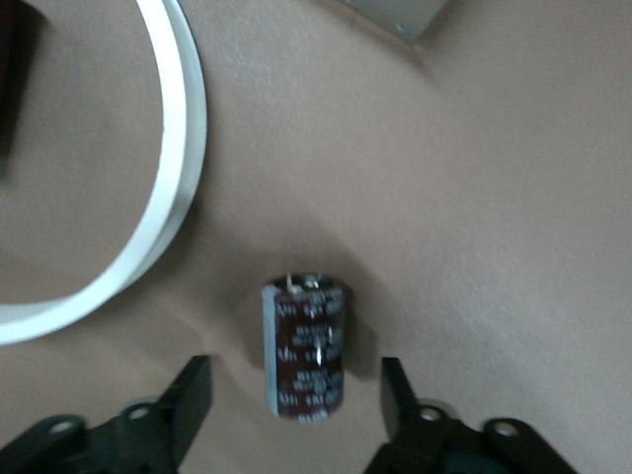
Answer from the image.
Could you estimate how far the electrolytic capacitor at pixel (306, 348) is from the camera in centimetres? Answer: 13.0
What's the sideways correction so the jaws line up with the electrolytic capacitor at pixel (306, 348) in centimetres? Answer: 0.6 right
